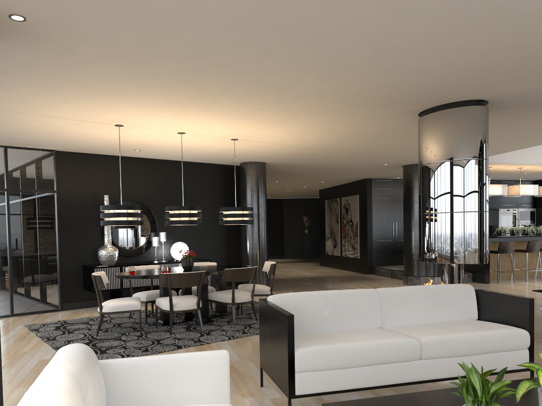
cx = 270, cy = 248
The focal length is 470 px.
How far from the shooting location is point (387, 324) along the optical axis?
3968mm

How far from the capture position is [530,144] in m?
8.14

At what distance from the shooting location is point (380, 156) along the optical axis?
30.2 ft

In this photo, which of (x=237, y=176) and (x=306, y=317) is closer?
(x=306, y=317)

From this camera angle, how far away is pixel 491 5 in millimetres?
2988

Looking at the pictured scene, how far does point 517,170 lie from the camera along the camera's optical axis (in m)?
12.0

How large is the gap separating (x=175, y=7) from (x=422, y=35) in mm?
1787

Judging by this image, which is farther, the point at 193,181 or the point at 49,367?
the point at 193,181

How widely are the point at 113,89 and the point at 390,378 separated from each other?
12.1 ft

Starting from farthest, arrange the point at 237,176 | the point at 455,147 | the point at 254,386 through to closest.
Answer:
the point at 237,176 → the point at 455,147 → the point at 254,386

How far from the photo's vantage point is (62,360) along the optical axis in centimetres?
172

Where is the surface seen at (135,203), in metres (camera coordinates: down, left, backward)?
(-0.82, 2.53, -8.74)

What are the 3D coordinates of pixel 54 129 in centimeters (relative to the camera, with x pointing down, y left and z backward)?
(-160, 292, -631)

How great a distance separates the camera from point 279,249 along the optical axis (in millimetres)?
21169

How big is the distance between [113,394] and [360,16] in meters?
2.75

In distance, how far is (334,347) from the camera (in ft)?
10.6

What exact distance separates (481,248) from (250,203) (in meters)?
5.26

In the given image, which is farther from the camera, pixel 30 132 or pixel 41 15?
pixel 30 132

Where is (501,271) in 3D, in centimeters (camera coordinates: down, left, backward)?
(55, -535, -1084)

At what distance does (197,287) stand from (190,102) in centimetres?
266

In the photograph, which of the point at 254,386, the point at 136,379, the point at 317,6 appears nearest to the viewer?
the point at 136,379

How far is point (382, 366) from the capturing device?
11.0 feet

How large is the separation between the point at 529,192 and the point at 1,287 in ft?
37.2
